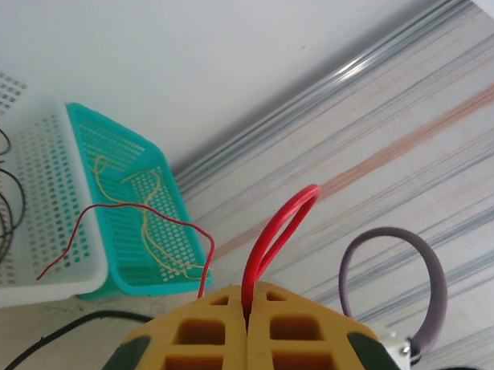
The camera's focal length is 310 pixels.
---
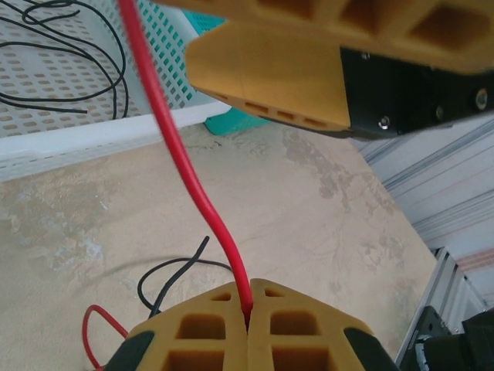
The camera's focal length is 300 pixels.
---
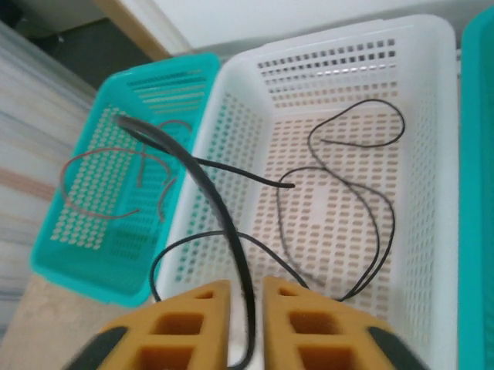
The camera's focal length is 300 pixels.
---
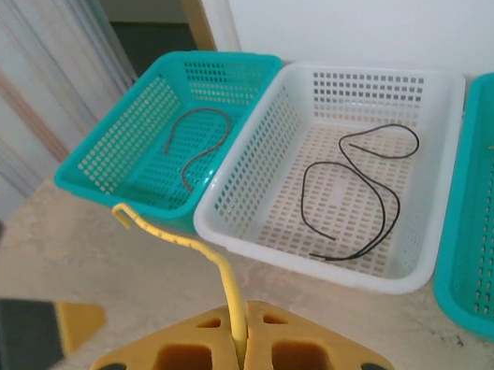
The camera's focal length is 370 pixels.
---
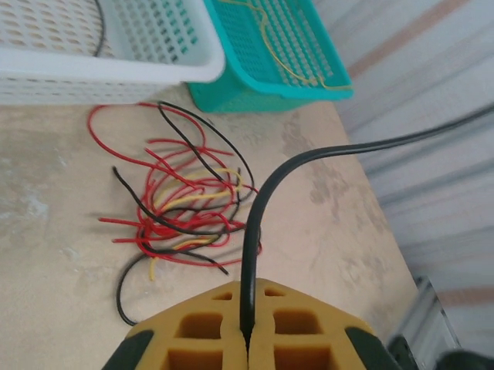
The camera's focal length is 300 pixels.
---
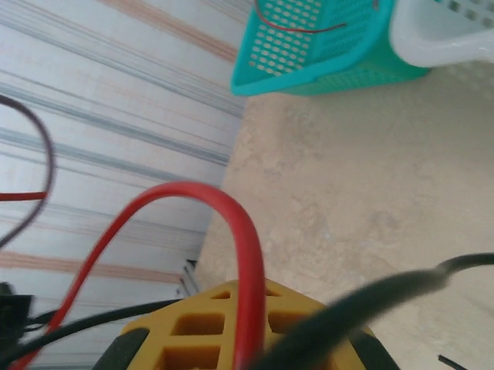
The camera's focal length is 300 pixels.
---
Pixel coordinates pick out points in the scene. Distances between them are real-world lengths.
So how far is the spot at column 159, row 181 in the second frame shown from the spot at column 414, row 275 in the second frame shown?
It's about 48.0 centimetres.

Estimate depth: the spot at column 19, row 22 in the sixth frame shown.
Its depth is about 50.2 centimetres.

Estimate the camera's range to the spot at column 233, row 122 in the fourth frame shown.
Its depth is about 70.1 centimetres.

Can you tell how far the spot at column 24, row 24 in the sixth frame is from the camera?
That's 50.5 centimetres.

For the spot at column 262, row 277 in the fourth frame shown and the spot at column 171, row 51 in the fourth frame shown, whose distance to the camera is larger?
The farther one is the spot at column 171, row 51 in the fourth frame shown.

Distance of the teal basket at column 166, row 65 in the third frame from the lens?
47.8 centimetres.

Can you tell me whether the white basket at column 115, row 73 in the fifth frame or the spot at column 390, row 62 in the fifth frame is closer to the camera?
That's the white basket at column 115, row 73 in the fifth frame.

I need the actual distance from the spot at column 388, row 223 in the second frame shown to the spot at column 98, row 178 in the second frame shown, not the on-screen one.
Around 51.9 centimetres.

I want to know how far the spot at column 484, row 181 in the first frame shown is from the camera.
It's about 67.4 centimetres away.

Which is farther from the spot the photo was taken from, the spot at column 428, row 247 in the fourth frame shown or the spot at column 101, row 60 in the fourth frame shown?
It would be the spot at column 101, row 60 in the fourth frame shown.

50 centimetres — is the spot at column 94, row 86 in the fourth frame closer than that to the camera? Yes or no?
no

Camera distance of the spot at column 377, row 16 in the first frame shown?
81.0 centimetres or so.

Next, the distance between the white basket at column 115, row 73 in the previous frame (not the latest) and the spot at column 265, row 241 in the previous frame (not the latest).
approx 25.3 centimetres

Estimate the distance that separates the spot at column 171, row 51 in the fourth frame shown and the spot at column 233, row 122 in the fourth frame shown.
Straight line: 214.3 centimetres.

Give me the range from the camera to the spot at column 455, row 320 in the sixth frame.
The camera is 21.6 centimetres from the spot at column 455, row 320 in the sixth frame.

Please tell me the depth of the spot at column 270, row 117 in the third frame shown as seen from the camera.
It's 46.0 centimetres away.

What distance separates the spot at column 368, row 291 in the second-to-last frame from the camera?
The depth is 47.5 centimetres.

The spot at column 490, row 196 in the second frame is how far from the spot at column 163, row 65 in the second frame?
That's roughly 64.9 centimetres.

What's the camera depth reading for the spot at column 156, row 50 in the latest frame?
Around 59.8 centimetres.

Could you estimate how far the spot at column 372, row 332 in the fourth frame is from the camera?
Maybe 41.3 centimetres.

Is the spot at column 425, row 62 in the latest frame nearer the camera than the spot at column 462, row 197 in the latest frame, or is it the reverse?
Pretty sure it's the spot at column 425, row 62 in the latest frame.

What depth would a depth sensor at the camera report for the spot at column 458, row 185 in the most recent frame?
Looks like 23.5 centimetres.

